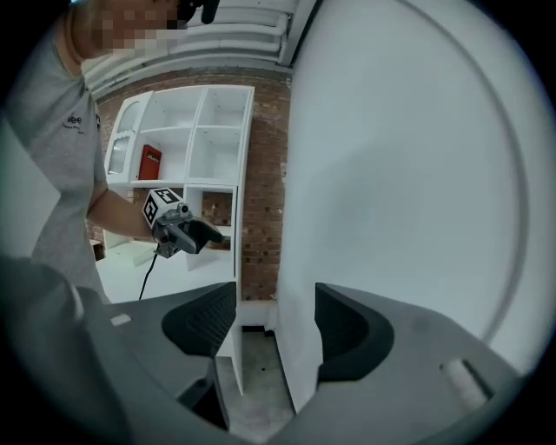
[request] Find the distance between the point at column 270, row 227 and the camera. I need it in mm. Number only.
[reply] 1022
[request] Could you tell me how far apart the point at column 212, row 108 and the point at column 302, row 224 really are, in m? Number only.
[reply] 0.983
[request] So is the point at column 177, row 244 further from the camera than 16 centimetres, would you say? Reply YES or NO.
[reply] YES
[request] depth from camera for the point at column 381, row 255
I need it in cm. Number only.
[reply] 21.5
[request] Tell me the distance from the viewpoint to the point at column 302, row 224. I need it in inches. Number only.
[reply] 25.3
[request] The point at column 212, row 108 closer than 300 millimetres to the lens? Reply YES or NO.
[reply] NO
